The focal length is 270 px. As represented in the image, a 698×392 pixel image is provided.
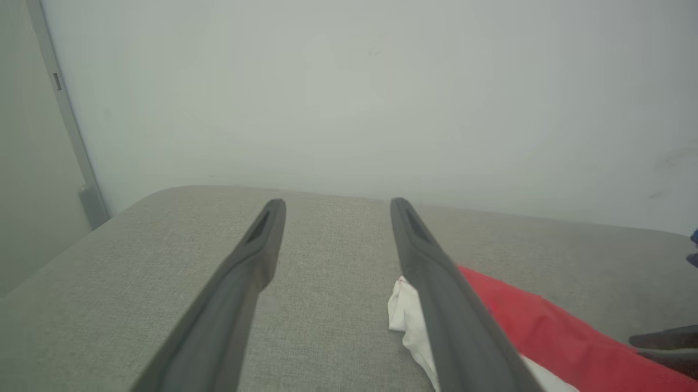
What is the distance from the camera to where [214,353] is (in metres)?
0.055

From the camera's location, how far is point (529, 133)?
580 millimetres

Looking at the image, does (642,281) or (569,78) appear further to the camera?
(569,78)

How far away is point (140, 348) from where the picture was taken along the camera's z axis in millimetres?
214

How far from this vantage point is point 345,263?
0.319m

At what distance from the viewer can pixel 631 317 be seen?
10.89 inches

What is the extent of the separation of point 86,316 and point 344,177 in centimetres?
49.5

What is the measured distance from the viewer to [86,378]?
0.190 meters

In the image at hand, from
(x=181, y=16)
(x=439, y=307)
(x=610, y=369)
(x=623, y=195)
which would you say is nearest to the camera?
(x=439, y=307)

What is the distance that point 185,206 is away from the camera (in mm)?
422

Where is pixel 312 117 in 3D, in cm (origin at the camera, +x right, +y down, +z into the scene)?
(-7.6, -15.5, 58.9)

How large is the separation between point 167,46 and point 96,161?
38.2 cm

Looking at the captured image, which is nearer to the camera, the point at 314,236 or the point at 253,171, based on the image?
the point at 314,236

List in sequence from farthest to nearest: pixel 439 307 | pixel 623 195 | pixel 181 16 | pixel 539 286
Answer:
1. pixel 623 195
2. pixel 181 16
3. pixel 539 286
4. pixel 439 307

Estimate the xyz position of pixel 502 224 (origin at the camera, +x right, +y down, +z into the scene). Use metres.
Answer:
(0.256, 0.061, 0.436)

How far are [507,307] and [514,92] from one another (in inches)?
19.25

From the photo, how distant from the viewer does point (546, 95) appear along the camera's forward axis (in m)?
0.545

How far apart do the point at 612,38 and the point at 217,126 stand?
33.19 inches

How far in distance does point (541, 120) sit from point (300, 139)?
0.530m

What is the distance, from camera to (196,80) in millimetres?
567

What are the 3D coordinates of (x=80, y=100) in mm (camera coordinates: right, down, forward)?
(-626, -205, 598)

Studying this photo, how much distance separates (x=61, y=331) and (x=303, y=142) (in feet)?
1.584
